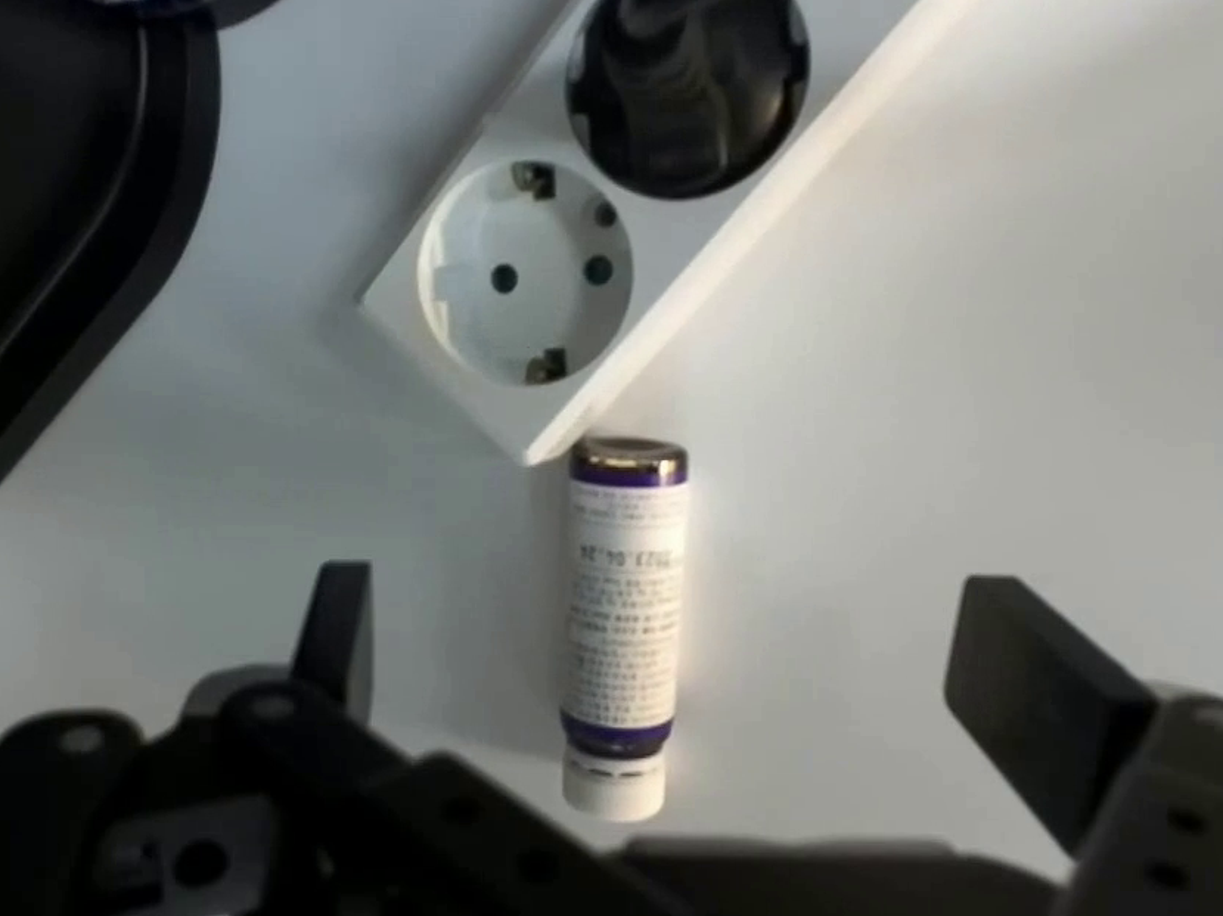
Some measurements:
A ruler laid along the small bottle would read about 3.1 inches.
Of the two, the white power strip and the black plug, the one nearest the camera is the black plug.
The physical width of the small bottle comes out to 0.9 inches.
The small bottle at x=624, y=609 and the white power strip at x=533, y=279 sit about 2.6 inches from each other.
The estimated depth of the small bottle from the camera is 8.4 inches.
